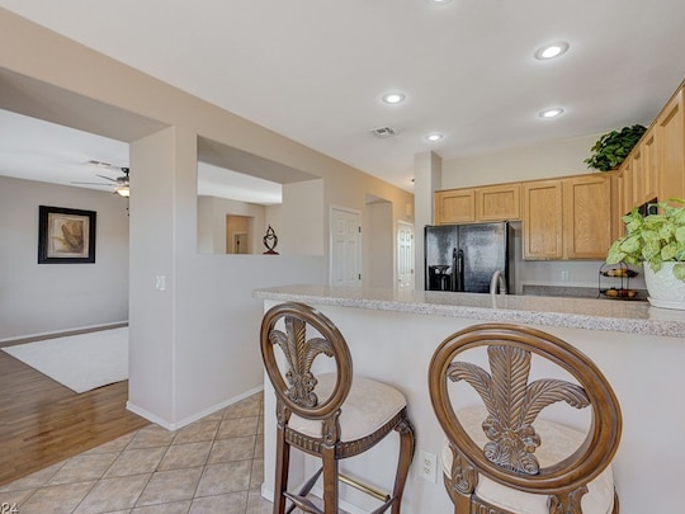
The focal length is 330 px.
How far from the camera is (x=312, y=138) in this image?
358cm

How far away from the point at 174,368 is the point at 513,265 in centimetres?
336

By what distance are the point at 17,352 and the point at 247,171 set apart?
12.9 feet

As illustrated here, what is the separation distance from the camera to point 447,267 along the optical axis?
3679 mm

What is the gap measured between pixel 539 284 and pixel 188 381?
12.4ft

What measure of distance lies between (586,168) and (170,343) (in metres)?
4.39

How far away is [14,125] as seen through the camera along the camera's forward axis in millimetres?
3308

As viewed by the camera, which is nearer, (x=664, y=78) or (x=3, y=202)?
(x=664, y=78)

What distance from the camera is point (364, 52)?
6.81 ft

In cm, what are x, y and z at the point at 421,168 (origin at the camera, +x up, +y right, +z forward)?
(112, 101, 417)

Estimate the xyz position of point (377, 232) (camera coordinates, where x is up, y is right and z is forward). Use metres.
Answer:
(0.43, 0.64, 5.99)

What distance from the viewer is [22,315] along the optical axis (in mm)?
5311

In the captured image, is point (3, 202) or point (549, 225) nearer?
point (549, 225)

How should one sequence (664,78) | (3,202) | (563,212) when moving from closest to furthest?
(664,78) → (563,212) → (3,202)

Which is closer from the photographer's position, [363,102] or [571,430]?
[571,430]

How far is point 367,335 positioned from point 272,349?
49 cm

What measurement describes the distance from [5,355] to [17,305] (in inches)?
49.7

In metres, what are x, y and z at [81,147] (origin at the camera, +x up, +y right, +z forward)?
(1.25, -2.99, 3.92)

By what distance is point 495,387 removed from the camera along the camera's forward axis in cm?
78

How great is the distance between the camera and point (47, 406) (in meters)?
2.91

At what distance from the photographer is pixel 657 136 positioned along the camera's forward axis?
7.05 feet

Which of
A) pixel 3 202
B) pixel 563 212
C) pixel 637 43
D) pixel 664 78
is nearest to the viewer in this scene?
pixel 637 43

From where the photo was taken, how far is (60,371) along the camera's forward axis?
3.80 metres
